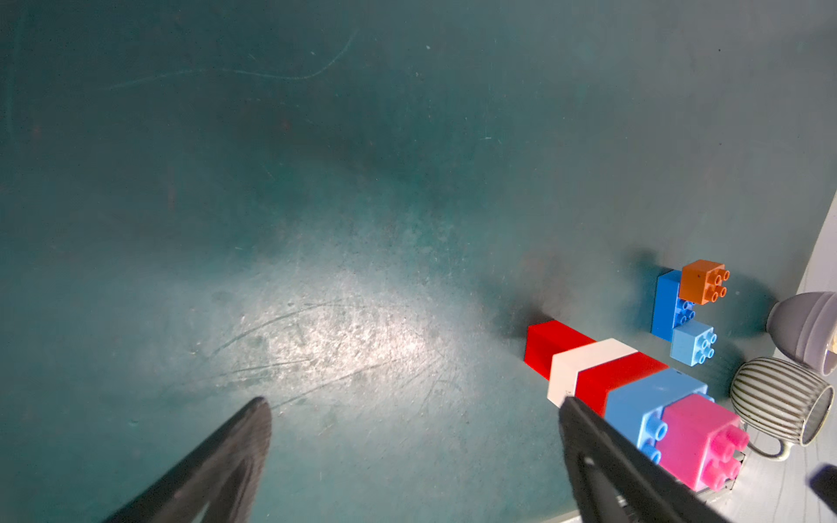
Is the blue brick at (x=693, y=338) leftwards compared to the claw? Answer in JSON. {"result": false}
The orange brick at (x=704, y=276): still ahead of the fingertips after they advance 35 cm in the direction they face? Answer in JSON. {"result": false}
Along the gripper's pointing direction, how far is the fingertip plane from the blue brick at (x=693, y=338) (centimeters)? Answer in JSON. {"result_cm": 15.5}
How far sideways must you move the gripper to be aligned with the orange brick at (x=704, y=276) (centimeters)? Answer in JSON. Use signs: + is right. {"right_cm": 26.3}
